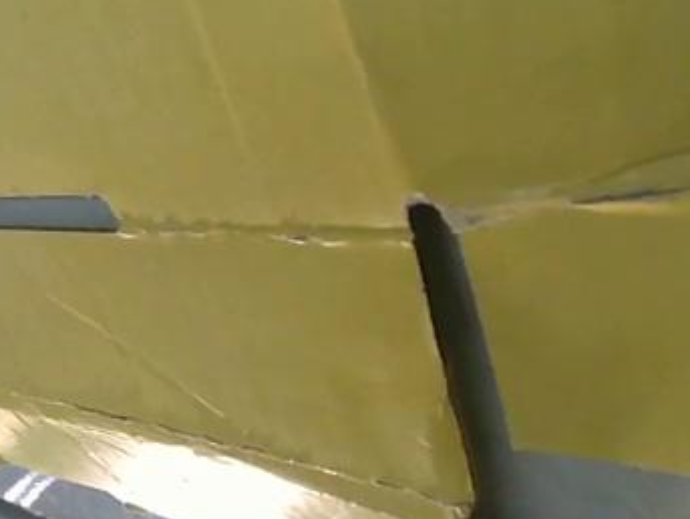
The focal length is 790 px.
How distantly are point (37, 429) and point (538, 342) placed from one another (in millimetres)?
114

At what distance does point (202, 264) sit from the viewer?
3.56 inches

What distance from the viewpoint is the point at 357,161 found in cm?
7.0

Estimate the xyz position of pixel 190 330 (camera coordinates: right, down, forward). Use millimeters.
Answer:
(-20, 9, 100)

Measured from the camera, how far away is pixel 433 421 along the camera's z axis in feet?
0.275

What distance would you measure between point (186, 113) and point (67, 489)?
13.1 centimetres

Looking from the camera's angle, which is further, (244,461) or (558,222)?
(244,461)

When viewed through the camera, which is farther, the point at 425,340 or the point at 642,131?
the point at 425,340

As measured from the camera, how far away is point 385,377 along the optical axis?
0.084m

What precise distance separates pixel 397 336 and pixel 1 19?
0.055 metres

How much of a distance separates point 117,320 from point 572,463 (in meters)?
0.064

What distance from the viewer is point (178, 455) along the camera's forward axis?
0.123 meters

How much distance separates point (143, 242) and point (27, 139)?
0.020 meters

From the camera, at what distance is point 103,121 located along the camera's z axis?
86 millimetres

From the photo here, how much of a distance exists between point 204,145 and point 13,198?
0.042 m

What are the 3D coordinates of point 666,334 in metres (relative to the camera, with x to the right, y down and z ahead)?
(0.025, 0.006, 0.062)

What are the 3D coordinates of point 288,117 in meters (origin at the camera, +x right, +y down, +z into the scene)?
(-0.005, -0.012, 0.071)

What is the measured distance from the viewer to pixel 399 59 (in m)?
0.063

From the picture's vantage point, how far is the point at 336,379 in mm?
89

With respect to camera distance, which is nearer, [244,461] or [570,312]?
[570,312]

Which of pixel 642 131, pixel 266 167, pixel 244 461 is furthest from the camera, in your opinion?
pixel 244 461

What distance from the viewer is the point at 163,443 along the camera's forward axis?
0.403 feet

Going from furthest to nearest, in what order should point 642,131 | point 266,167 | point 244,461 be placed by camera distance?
1. point 244,461
2. point 266,167
3. point 642,131
